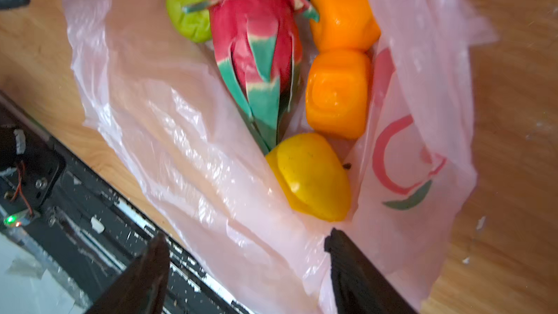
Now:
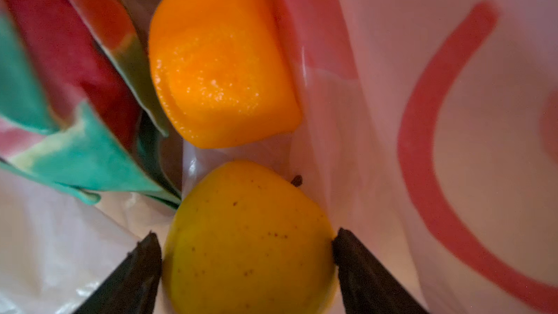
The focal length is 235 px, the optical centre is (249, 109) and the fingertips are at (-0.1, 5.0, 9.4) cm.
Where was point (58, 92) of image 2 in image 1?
[273, 69]
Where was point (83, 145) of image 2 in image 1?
[268, 93]
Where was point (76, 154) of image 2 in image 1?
[264, 95]
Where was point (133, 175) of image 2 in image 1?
[273, 117]
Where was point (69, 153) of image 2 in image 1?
[263, 93]
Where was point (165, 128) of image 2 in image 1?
[290, 106]
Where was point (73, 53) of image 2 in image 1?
[283, 58]
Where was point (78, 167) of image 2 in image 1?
[260, 101]
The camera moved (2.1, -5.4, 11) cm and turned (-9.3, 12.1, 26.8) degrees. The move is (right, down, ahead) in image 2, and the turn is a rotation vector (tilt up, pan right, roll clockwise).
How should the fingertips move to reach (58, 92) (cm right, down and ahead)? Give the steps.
Match in image 1: (273, 69)
Lens distortion: small
Corrected for the turn = (273, 69) rotated by (9.3, -12.1, -26.8) degrees = (194, 34)
Disparity in x = 194 − 58 = 136 px
Pixels from centre = 194 − 249 = -55 px
Depth = (focal length × move right − pixels from centre × move ahead) / disparity = (235 × 2.1 − (-55) × 11) / 136 = (493.5 − (-605)) / 136 = 1098.5 / 136 = 8.1 cm
Right of the camera = (x − centre x) × depth / focal length = (58 − 249) × 8.1 / 235 = -6.6 cm
Down from the camera = (y − centre y) × depth / focal length = (92 − 109) × 8.1 / 235 = -0.6 cm
From the fingertips = (right, down, depth) − fingertips = (-6.6, -0.6, 8.1) − (-0.1, 5.0, 9.4) = (-6.5, -5.6, -1.3) cm
Would the fingertips close on that exact spot? no
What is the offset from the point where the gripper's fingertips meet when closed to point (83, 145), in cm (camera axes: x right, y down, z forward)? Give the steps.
Match in image 1: (268, 93)
Lens distortion: small
Corrected for the turn = (268, 93) rotated by (9.3, -12.1, -26.8) degrees = (201, 59)
Disparity in x = 201 − 83 = 118 px
Pixels from centre = 201 − 249 = -48 px
Depth = (focal length × move right − pixels from centre × move ahead) / disparity = (235 × 2.1 − (-48) × 11) / 118 = (493.5 − (-528)) / 118 = 1021.5 / 118 = 8.7 cm
Right of the camera = (x − centre x) × depth / focal length = (83 − 249) × 8.7 / 235 = -6.1 cm
Down from the camera = (y − centre y) × depth / focal length = (145 − 109) × 8.7 / 235 = 1.3 cm
From the fingertips = (right, down, depth) − fingertips = (-6.1, 1.3, 8.7) − (-0.1, 5.0, 9.4) = (-6.0, -3.7, -0.7) cm
Would the fingertips close on that exact spot? no
